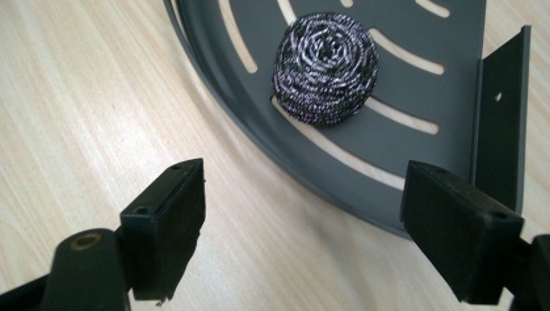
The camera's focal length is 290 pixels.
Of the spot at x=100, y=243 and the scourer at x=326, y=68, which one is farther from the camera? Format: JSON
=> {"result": "scourer at x=326, y=68"}
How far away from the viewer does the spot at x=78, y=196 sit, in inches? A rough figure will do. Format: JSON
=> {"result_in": 7}
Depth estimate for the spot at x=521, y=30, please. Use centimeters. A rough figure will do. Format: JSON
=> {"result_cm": 15}
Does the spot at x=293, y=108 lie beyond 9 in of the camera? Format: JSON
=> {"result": false}
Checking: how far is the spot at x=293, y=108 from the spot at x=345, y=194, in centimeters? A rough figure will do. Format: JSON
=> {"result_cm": 6}
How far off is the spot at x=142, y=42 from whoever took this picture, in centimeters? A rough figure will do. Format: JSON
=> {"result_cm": 20}
